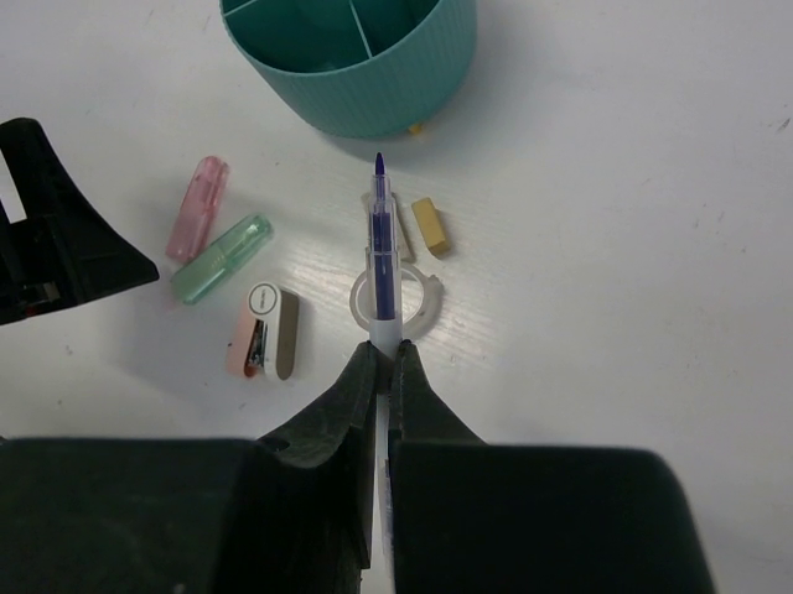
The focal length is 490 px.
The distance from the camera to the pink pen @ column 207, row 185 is 367 millimeters.
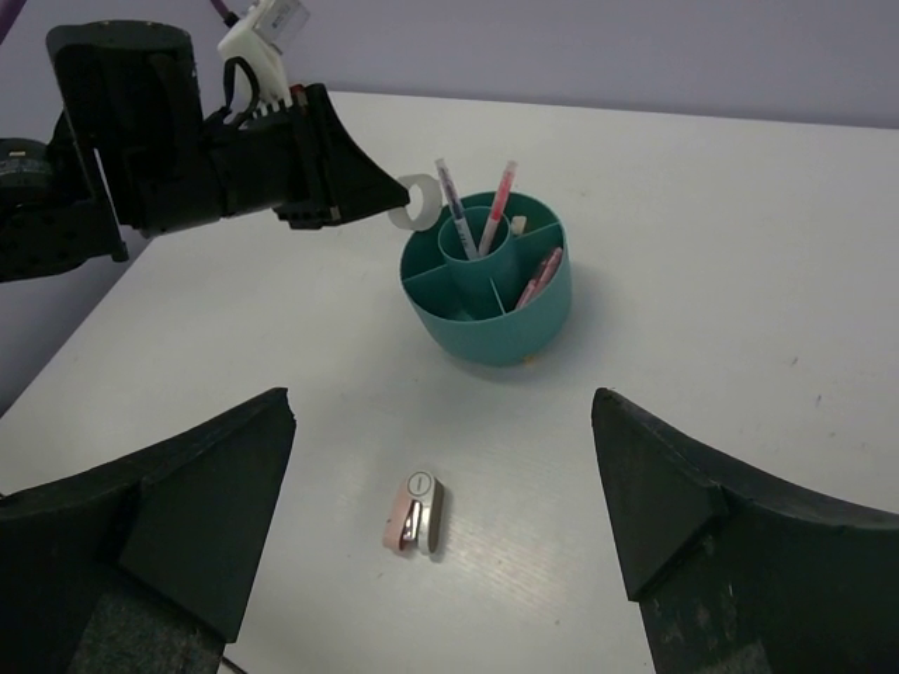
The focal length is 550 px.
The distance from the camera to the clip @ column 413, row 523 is 442 millimeters.
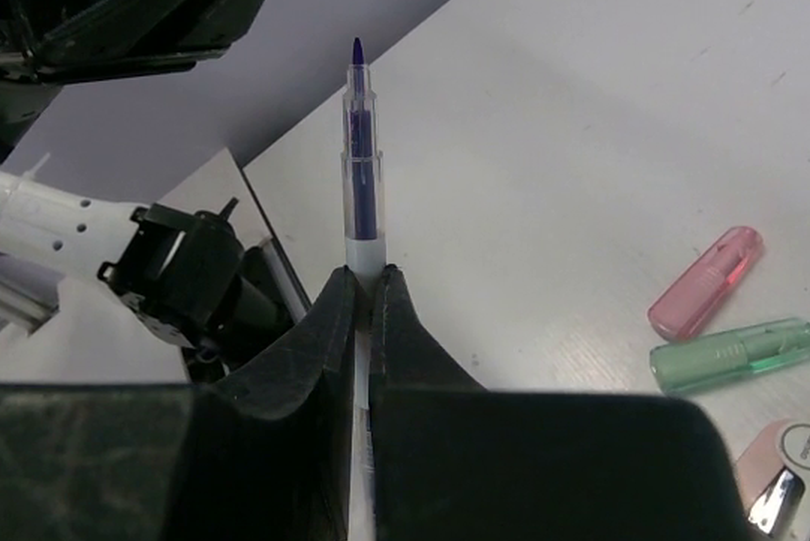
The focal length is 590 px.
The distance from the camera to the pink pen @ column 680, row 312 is 341 millimeters.
